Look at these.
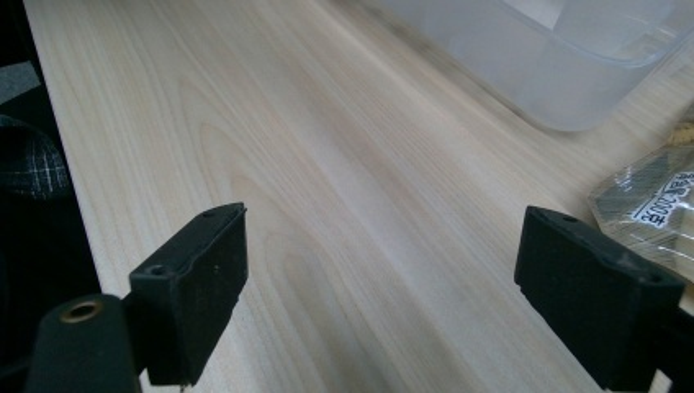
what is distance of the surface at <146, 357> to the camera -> around 6.5 centimeters
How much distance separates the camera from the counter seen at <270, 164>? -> around 17.7 centimeters
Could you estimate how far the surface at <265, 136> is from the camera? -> around 18.7 centimeters
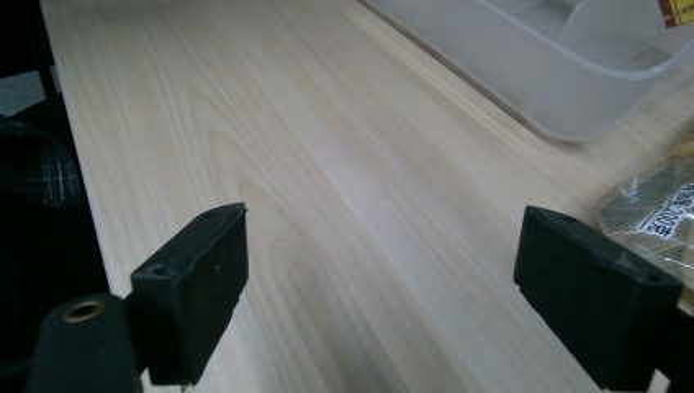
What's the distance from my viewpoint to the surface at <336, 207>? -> around 16.8 centimeters
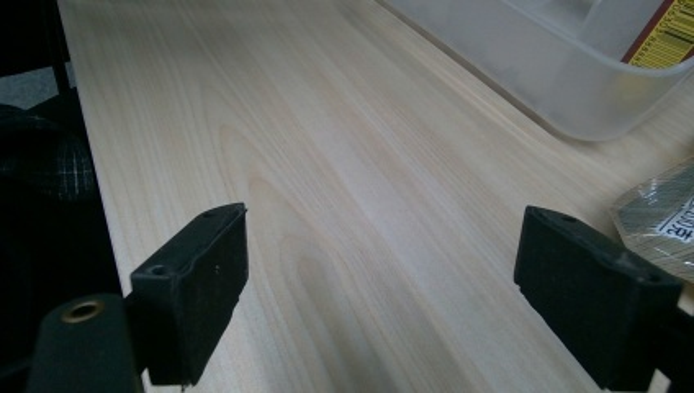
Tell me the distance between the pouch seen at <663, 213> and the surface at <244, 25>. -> around 26.2 centimeters
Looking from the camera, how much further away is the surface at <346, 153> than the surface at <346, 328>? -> around 4.8 centimeters
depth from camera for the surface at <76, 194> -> around 27.2 centimeters
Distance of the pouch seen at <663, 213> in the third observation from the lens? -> around 14.2 centimeters
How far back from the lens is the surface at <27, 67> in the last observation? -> around 84.6 centimeters
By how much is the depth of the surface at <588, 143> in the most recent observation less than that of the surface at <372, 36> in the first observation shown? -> 4.9 centimeters
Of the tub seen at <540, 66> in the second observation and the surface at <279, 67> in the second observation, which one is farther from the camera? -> the surface at <279, 67> in the second observation
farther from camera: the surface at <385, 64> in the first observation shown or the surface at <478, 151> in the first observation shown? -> the surface at <385, 64> in the first observation shown
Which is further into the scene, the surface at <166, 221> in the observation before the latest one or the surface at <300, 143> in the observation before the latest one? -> the surface at <300, 143> in the observation before the latest one
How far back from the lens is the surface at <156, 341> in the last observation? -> around 6.6 centimeters
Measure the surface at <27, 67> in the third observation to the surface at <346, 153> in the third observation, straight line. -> around 105.1 centimeters
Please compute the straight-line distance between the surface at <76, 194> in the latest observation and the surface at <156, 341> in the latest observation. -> around 27.0 centimeters
